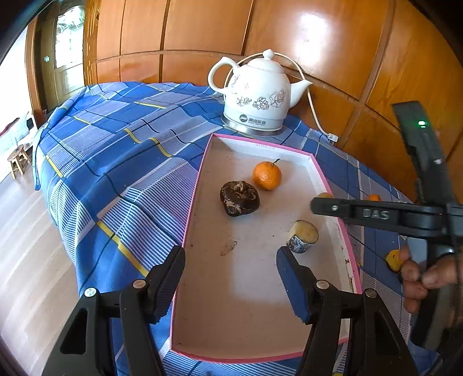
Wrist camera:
Locate the white kettle in 3D relative to the camera. Output x, y, z in mm, where the axes are x forward, y right, z up.
305, 59, 217
